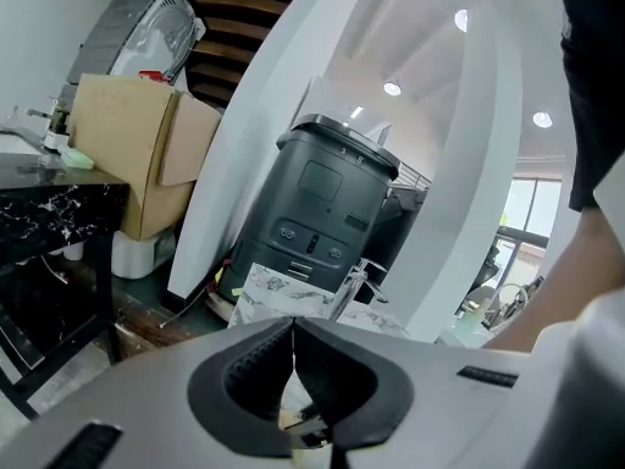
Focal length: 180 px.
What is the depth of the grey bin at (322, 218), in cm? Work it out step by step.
Actual size ~ 53.3 cm
Edge pixels: (255, 199), (366, 246)
Apparent size = sqrt((366 - 255)**2 + (246 - 199)**2) = 121 px
Depth = focal length * actual size / apparent size = 180 * 53.3 / 121 = 79.3 cm
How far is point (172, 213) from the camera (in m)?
0.596
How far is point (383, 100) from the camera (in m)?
3.776
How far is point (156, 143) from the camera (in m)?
0.394
